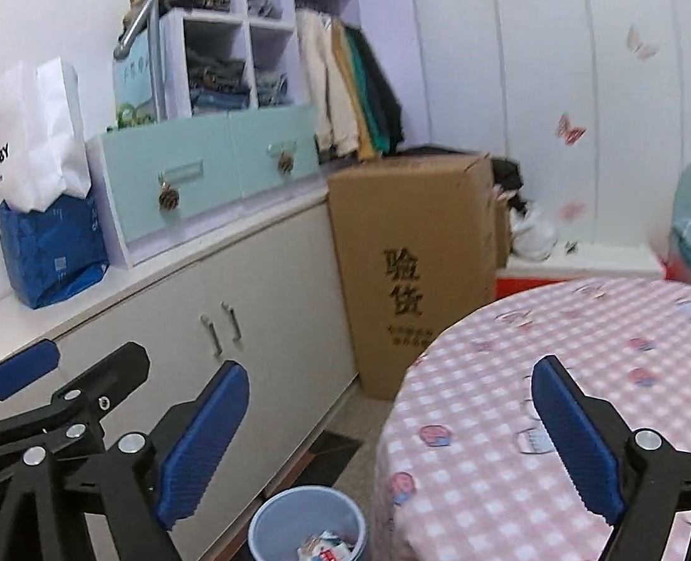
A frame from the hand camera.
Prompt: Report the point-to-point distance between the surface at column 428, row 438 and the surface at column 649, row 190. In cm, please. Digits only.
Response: 153.9

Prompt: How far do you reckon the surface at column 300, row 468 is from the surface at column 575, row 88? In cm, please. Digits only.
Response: 171.9

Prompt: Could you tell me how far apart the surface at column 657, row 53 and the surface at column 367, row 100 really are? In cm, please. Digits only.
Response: 120.0

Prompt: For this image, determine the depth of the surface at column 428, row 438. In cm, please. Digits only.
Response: 31.7

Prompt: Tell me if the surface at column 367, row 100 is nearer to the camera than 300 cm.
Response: Yes.

